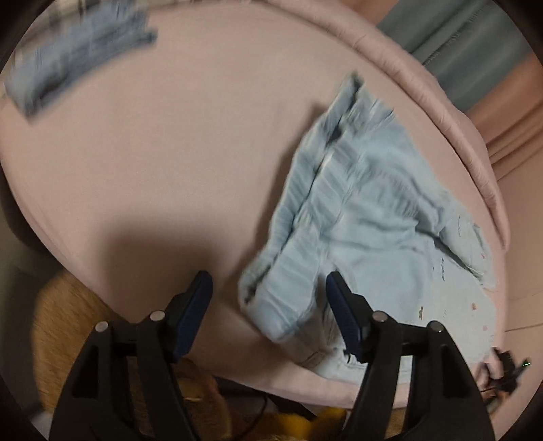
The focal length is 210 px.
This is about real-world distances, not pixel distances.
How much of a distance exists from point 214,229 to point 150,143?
0.08m

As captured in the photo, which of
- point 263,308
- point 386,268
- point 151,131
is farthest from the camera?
point 386,268

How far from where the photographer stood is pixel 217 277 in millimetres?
115

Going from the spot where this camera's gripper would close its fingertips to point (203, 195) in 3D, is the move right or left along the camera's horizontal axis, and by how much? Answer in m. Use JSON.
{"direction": "left", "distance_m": 0.042}

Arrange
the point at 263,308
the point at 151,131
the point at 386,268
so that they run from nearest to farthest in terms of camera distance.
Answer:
the point at 263,308, the point at 151,131, the point at 386,268

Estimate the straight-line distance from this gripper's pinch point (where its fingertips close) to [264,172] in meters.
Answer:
0.07

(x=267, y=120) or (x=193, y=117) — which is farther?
(x=267, y=120)

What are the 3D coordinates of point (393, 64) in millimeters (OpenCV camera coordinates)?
(375, -488, 418)

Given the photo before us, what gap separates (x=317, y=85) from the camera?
0.23 m

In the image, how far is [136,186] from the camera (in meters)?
0.11

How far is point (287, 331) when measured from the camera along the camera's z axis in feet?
0.33

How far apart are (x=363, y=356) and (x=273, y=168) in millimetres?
132

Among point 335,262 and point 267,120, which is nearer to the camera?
point 335,262

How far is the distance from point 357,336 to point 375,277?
97 millimetres

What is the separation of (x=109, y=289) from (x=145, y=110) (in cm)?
13.7

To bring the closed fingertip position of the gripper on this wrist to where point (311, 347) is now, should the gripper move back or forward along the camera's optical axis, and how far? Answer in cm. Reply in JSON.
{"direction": "back", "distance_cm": 2.6}

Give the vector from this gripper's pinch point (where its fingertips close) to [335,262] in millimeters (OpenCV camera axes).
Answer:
(44, -7, 8)

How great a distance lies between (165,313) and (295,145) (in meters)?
0.16

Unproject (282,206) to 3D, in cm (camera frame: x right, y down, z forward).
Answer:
(0.6, -1.0, 13.0)

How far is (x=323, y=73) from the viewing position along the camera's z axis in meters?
0.26

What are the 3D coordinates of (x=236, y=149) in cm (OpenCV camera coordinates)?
(-2.6, -5.4, 14.6)

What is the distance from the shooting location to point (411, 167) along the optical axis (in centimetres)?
22.6

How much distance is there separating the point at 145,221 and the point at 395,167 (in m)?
0.23

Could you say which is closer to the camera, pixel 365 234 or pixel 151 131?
pixel 151 131

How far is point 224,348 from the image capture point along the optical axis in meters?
0.10

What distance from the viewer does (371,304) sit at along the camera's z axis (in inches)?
5.46

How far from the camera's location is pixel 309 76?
0.24 metres
